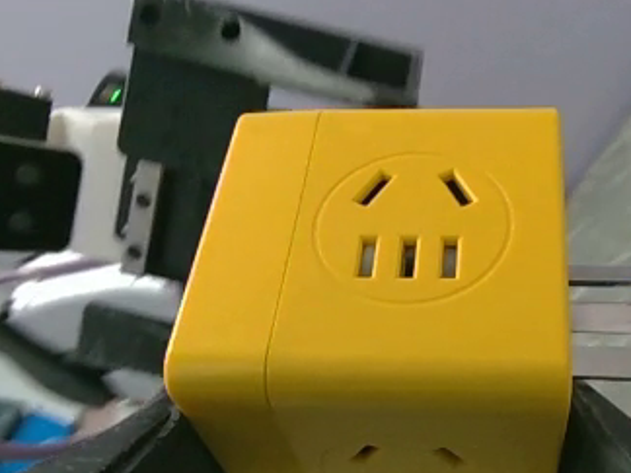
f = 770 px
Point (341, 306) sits 0.111 m from the camera.
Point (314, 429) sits 0.114 m from the camera.
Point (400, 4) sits 0.731 m from the camera.
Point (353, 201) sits 0.124 m from the camera.
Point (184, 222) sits 0.311 m from the camera.
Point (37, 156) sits 0.300 m from the camera.
